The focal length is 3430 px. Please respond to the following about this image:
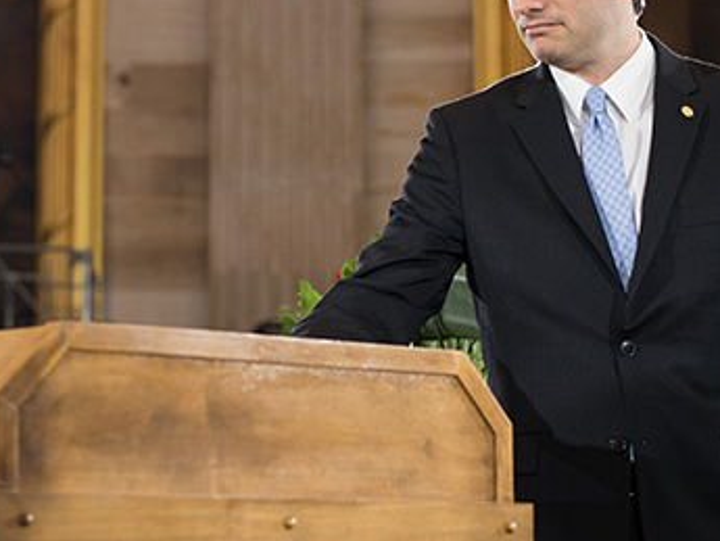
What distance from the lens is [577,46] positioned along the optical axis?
5.57m

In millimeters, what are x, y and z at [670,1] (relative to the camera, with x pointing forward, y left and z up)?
(18384, -1660, 1438)

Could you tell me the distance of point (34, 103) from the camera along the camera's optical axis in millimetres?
18886

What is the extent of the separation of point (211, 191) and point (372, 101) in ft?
3.38

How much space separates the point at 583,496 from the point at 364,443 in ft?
3.81

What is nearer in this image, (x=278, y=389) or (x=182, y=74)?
(x=278, y=389)

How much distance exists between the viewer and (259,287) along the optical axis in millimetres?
18165

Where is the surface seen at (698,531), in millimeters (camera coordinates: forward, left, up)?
(5154, -505, -390)

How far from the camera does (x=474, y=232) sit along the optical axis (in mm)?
5587

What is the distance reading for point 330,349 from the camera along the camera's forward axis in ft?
13.2

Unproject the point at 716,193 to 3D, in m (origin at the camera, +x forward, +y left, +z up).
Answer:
(5.42, -0.56, 0.12)

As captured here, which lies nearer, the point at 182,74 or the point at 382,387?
the point at 382,387

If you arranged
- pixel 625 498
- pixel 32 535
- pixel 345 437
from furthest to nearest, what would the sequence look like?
pixel 625 498
pixel 345 437
pixel 32 535

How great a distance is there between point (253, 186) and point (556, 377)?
13.1 metres

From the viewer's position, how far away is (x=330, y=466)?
399 cm

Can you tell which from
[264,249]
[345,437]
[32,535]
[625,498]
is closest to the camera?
[32,535]

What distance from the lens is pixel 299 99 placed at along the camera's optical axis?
18.4 meters

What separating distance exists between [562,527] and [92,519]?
1.69 m

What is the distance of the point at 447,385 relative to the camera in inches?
167

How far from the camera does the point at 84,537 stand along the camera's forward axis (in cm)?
352

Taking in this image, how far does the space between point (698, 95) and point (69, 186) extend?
42.7 ft

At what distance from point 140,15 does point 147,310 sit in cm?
165

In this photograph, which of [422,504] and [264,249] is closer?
[422,504]
